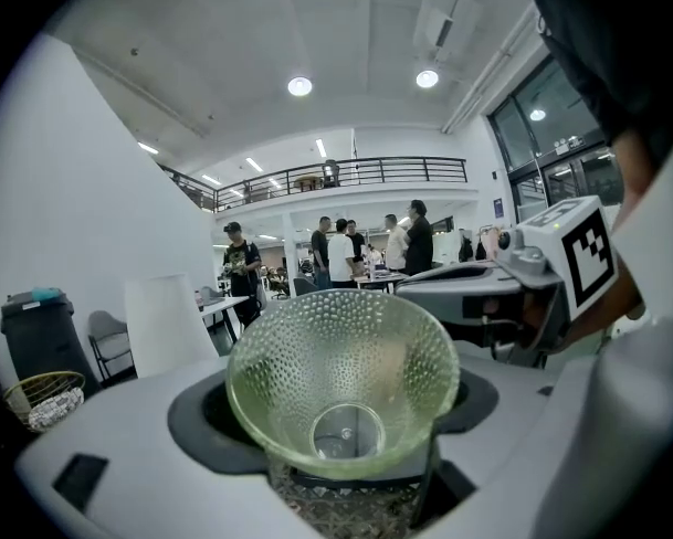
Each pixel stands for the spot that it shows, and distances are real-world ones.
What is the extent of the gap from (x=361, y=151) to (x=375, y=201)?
1758 millimetres

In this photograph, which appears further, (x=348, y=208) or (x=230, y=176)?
(x=230, y=176)

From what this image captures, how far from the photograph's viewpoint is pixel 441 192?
12.158ft

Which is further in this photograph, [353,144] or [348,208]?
[353,144]

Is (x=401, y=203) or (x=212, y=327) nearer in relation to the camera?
(x=212, y=327)

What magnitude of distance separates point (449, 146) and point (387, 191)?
9.190 ft

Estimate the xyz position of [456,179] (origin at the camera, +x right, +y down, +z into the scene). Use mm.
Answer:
(3457, -2600, 3841)

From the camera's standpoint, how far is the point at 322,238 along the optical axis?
8.844 ft

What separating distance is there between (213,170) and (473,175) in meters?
9.282

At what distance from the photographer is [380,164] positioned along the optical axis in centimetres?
398.2

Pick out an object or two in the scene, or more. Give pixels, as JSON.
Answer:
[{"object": "cup", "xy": [344, 381]}]

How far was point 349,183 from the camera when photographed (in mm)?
4441

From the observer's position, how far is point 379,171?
4.054 metres

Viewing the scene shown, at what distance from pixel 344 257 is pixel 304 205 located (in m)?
2.461

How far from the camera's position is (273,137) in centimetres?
411.5

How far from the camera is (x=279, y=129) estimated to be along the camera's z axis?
13.090ft

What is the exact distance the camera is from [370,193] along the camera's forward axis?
3.881 metres

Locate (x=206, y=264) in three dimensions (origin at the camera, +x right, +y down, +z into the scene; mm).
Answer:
(-2332, -93, 2537)
